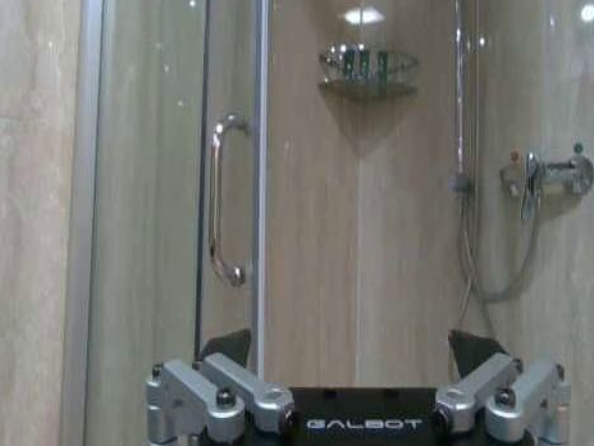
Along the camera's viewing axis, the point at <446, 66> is 45 inches out.
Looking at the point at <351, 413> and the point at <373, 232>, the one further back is the point at <373, 232>.
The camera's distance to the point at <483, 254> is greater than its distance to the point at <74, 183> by 12 inches.
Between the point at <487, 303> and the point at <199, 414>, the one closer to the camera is the point at <199, 414>.
